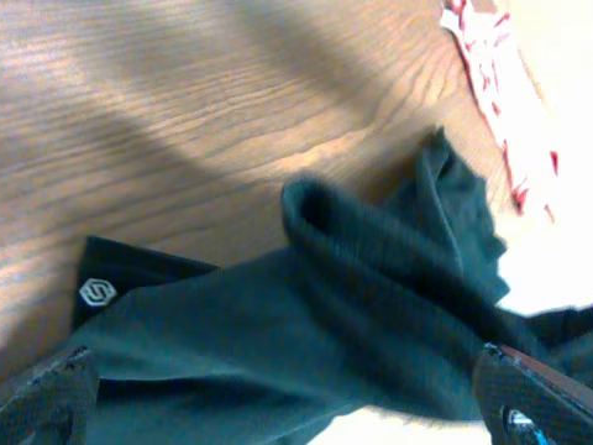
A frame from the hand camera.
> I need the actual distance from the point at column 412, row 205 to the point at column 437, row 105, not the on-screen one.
Straight-line distance, the point at column 412, row 205 to the point at column 437, row 105: 7.7 in.
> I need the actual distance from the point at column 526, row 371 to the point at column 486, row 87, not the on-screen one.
Straight-line distance, the point at column 526, row 371 to the point at column 486, row 87: 25.3 in.
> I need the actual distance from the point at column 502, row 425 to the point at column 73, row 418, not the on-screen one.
Straight-line distance, the point at column 502, row 425 to the point at column 73, row 418: 3.6 in.
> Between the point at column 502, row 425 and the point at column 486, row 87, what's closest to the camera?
Weighing the point at column 502, row 425 against the point at column 486, row 87 for camera distance, the nearer is the point at column 502, row 425.
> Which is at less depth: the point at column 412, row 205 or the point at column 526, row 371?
Depth-wise, of the point at column 412, row 205 and the point at column 526, row 371, the nearer is the point at column 526, row 371.
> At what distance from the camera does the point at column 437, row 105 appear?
The point at column 437, row 105 appears at a camera distance of 21.2 in.
